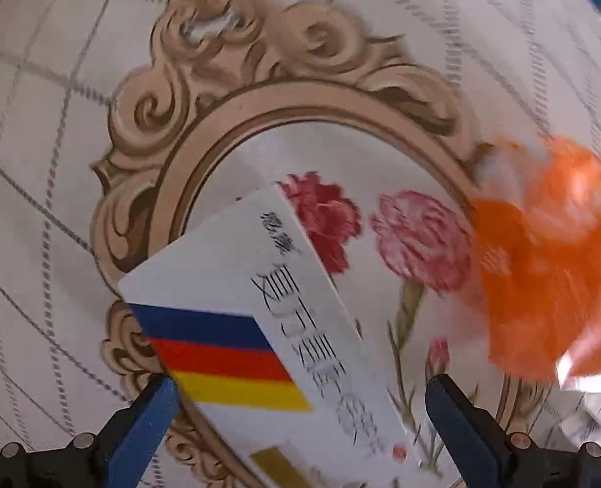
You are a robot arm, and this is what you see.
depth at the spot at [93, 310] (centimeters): 10.8
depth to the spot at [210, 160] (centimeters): 10.6
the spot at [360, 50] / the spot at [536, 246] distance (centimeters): 10.4
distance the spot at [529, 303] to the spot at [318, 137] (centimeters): 10.6
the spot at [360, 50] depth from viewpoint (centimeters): 10.5
